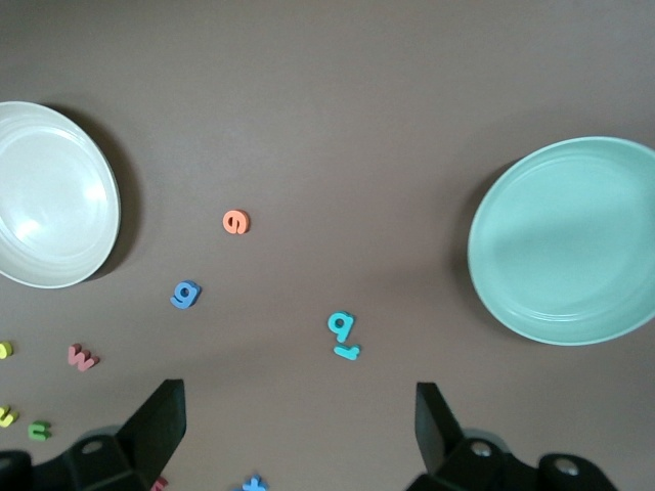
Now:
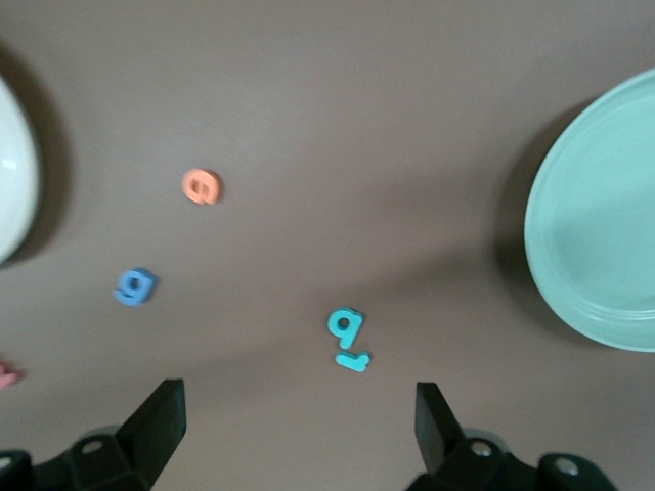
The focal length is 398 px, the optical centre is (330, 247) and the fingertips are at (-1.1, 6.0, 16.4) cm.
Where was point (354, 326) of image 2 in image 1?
[348, 325]
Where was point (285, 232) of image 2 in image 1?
[295, 254]
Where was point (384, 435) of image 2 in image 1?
[371, 411]
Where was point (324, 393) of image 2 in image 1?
[325, 377]
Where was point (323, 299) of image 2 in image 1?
[325, 304]
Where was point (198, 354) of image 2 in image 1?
[230, 346]
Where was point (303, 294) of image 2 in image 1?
[309, 300]
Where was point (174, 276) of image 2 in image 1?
[214, 287]
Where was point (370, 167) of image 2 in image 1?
[359, 205]
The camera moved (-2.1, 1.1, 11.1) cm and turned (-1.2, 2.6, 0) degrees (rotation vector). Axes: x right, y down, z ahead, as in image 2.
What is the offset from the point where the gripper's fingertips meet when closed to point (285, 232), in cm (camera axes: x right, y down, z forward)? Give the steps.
Match in image 1: (295, 254)
Lens distortion: small
With the camera's turn undone = (295, 254) rotated by (1.2, -2.6, 0) degrees = (277, 246)
Disparity in y = 246 - 232 = 14 px
Pixels from centre = 246 - 247 = -1 px
Depth = (focal length × move down - pixels from centre × move ahead) / disparity = (398 × 1.1 - (-1) × 11.1) / 14 = (437.8 - (-11.1)) / 14 = 448.9 / 14 = 32.1 cm
Right of the camera = (x - centre x) × depth / focal length = (285 - 330) × 32.1 / 398 = -3.6 cm
Down from the camera = (y - centre y) × depth / focal length = (232 - 247) × 32.1 / 398 = -1.2 cm
From the fingertips = (right, down, depth) - fingertips = (-3.6, -1.2, 32.1) - (-1.1, 6.0, 16.4) = (-2.5, -7.2, 15.7) cm
If I closed now, would that point be between the fingertips? no
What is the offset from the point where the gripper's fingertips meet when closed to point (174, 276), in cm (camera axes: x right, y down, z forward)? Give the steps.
Match in image 1: (214, 287)
Lens distortion: small
With the camera's turn undone = (214, 287) rotated by (1.2, -2.6, 0) degrees = (194, 279)
Disparity in x = 194 - 174 = 20 px
Pixels from centre = 194 - 330 = -136 px
Depth = (focal length × move right - pixels from centre × move ahead) / disparity = (398 × (-2.1) - (-136) × 11.1) / 20 = (-835.8 - (-1509.6)) / 20 = 673.8 / 20 = 33.7 cm
Right of the camera = (x - centre x) × depth / focal length = (174 - 330) × 33.7 / 398 = -13.2 cm
Down from the camera = (y - centre y) × depth / focal length = (276 - 247) × 33.7 / 398 = 2.5 cm
From the fingertips = (right, down, depth) - fingertips = (-13.2, 2.5, 33.7) - (-1.1, 6.0, 16.4) = (-12.1, -3.5, 17.3) cm
If I closed now, would that point be between the fingertips? no
